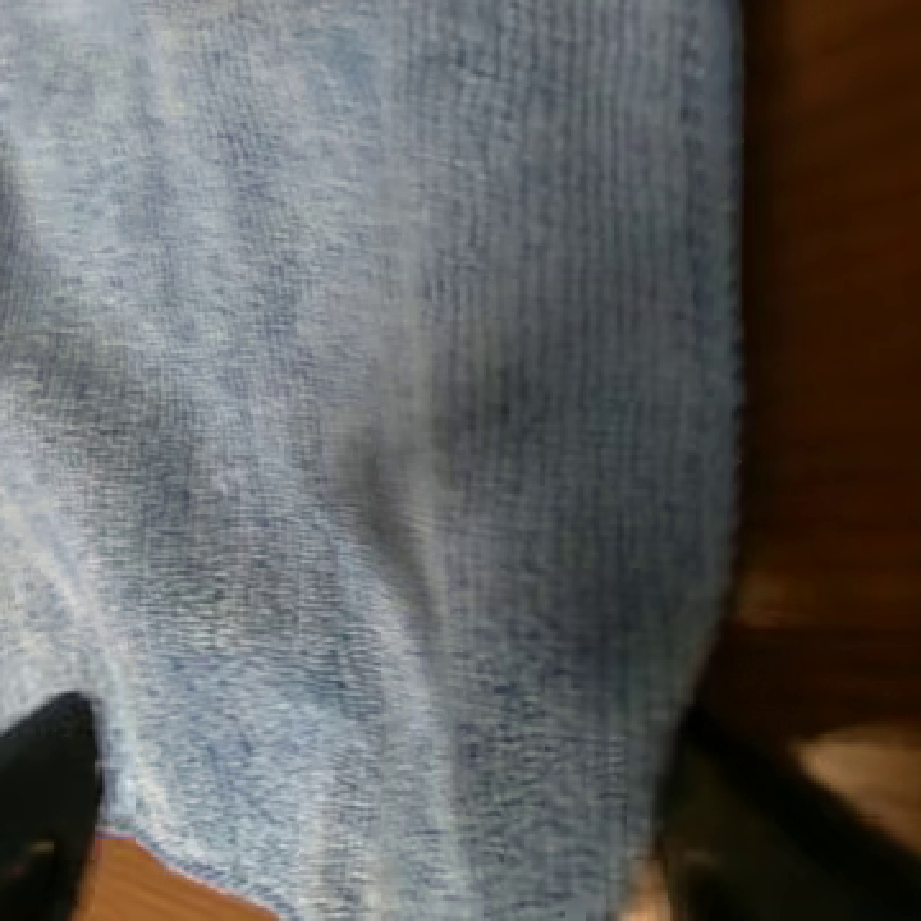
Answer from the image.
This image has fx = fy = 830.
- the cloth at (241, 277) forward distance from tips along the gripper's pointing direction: 5.2 cm.
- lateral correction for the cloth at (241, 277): Left.
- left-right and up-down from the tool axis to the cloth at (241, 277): 2.0 cm left; 4.4 cm up.
